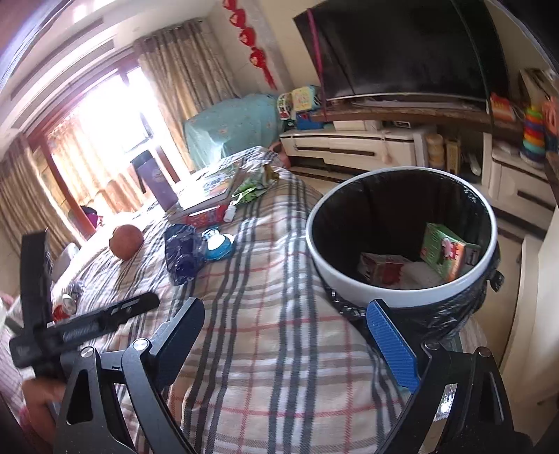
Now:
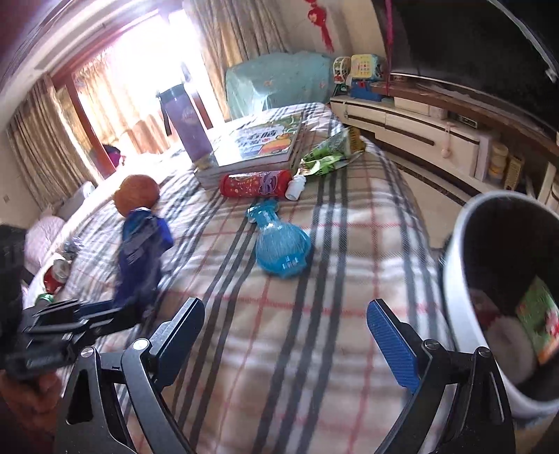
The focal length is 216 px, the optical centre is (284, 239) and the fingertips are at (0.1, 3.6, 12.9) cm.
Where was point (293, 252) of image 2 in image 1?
[221, 246]
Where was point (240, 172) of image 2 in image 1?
[196, 211]
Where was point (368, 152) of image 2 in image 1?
[281, 179]
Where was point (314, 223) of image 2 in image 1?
[238, 230]
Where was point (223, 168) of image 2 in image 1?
[185, 211]
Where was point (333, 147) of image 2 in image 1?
[255, 181]
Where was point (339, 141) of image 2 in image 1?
[258, 176]
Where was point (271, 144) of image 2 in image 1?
[217, 188]
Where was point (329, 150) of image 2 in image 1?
[253, 184]
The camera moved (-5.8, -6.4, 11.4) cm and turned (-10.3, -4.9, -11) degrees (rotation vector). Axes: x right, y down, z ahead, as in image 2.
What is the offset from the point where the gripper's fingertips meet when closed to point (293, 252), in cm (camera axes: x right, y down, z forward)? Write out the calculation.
Same point in image 1: (221, 246)
Lens distortion: small
With the camera's turn undone = (221, 246) rotated by (10.3, 4.9, 11) degrees = (243, 197)
Parallax in y = 197 - 252 = -55 px
Pixels from centre = 197 - 239 = -42 px
Depth = (focal length * move down - pixels from centre * move ahead) / parallax = (216 * (-6.4) - (-42) * 11.4) / (-55) = (-1382.4 - (-478.8)) / (-55) = -903.6 / (-55) = 16.4 cm
Right of the camera = (x - centre x) * depth / focal length = (293 - 284) * 16.4 / 216 = 0.7 cm
Down from the camera = (y - centre y) * depth / focal length = (252 - 239) * 16.4 / 216 = 1.0 cm
Offset = (right, down, depth) - fingertips = (0.7, 1.0, 16.4) - (0.1, 3.6, 12.9) = (0.6, -2.6, 3.5) cm
Would closing now pinch that exact spot? no
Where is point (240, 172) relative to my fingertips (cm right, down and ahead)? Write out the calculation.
Same point in image 1: (196, 211)
Lens distortion: too large to triangulate
Depth by eye ~ 29.5 cm
Right of the camera ~ -6.3 cm
Down from the camera ~ -9.7 cm
Offset = (right, down, depth) - fingertips = (-6.3, -9.7, 29.5) - (0.1, 3.6, 12.9) = (-6.4, -13.3, 16.6) cm
Would closing now pinch that exact spot? no
